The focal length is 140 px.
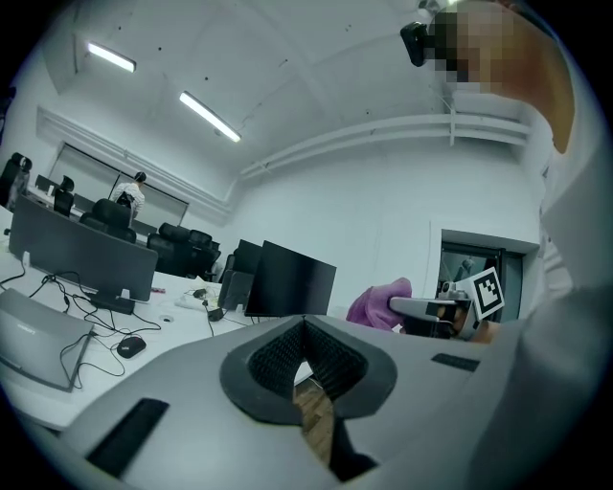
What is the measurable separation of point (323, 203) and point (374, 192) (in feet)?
2.302

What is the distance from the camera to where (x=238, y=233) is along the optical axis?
3157 millimetres

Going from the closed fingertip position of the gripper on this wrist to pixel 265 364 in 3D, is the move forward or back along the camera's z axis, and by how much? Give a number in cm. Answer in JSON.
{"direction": "back", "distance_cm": 4.4}

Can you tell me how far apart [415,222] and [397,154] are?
1.023 metres

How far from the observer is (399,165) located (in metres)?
1.466

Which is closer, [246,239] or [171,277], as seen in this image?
[171,277]

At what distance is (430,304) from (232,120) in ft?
11.865

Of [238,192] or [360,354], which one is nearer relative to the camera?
[360,354]

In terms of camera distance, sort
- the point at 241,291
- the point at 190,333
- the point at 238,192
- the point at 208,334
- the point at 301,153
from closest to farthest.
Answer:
the point at 190,333 < the point at 208,334 < the point at 241,291 < the point at 301,153 < the point at 238,192

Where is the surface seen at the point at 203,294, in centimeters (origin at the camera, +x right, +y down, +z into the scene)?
(-69.7, 34.2, 85.9)

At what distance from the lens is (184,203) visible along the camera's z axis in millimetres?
2880

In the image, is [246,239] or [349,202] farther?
[246,239]

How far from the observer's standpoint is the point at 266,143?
2.676 metres

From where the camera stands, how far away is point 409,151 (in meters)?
1.424

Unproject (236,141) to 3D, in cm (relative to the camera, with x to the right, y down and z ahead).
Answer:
(-115.4, -177.7, 201.5)

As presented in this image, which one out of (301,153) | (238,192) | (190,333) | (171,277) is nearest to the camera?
(190,333)

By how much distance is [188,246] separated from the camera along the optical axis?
4.805ft

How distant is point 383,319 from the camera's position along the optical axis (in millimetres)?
198

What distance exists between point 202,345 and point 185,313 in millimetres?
787

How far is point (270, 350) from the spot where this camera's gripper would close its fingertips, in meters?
0.049

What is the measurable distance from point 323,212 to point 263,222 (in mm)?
1277

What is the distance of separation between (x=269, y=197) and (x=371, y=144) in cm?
209.9

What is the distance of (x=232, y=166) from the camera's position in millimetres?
3353

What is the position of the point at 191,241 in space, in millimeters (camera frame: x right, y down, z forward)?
(-1366, -44, 1492)

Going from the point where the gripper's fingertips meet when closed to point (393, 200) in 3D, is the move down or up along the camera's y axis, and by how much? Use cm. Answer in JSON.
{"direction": "up", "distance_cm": 55.1}

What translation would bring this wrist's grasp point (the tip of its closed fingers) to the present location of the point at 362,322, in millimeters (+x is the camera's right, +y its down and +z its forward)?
(88, 73, 102)

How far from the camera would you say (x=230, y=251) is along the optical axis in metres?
3.112
